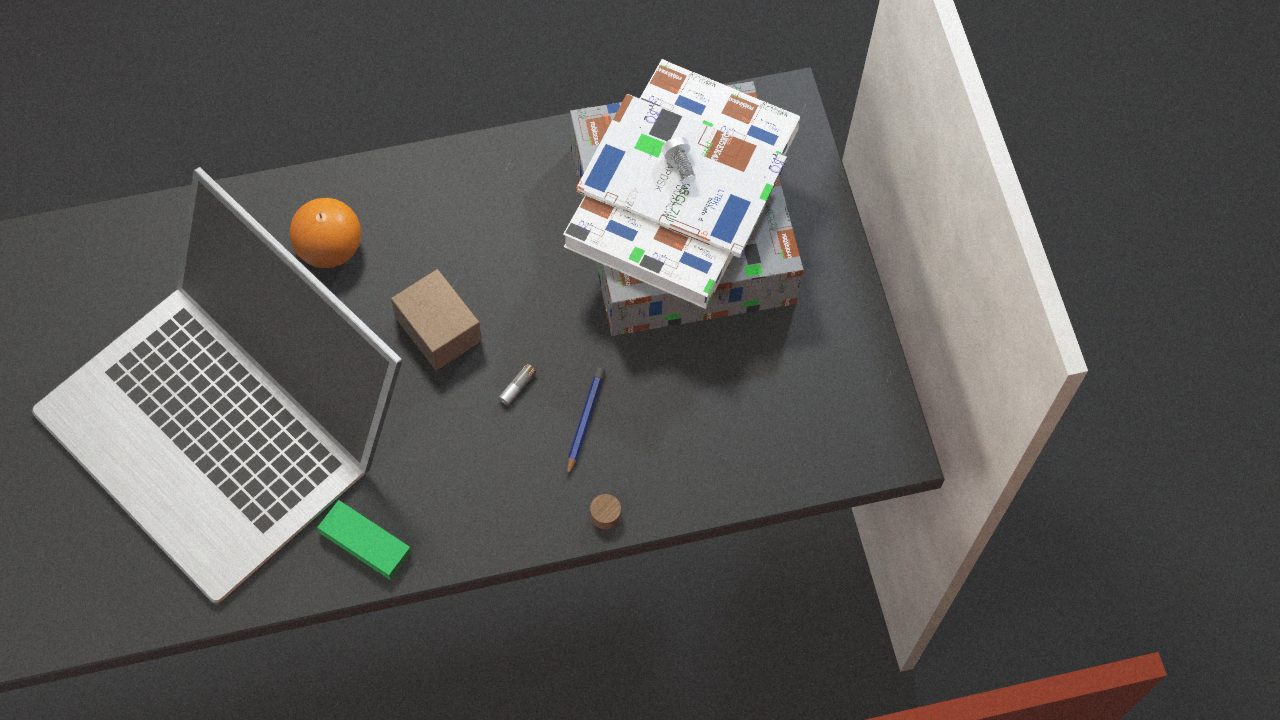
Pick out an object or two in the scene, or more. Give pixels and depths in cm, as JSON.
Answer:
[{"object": "laptop", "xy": [229, 402], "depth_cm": 202.6}, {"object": "pencil", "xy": [585, 418], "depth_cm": 203.1}]

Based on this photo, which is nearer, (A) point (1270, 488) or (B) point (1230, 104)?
(A) point (1270, 488)

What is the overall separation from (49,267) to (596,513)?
686 mm

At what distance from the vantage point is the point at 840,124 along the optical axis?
10.384 ft

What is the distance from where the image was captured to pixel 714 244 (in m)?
2.000

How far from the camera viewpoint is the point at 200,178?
194.3 centimetres

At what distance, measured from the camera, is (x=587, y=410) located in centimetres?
203.5

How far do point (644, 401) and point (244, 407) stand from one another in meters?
0.435

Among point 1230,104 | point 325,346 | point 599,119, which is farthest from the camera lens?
point 1230,104

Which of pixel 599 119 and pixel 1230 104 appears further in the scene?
pixel 1230 104

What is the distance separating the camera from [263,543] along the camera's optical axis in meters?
1.962

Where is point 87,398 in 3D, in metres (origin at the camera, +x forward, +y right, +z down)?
(2.026, -0.599, 0.042)

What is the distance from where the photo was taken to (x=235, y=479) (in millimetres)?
1990

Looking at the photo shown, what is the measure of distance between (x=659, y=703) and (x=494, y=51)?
3.834 ft

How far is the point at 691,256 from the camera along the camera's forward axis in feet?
6.557

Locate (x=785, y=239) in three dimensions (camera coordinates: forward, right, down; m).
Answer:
(2.043, 0.159, -0.132)

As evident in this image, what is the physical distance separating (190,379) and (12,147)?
4.159 feet

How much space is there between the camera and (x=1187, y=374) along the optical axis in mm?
2986
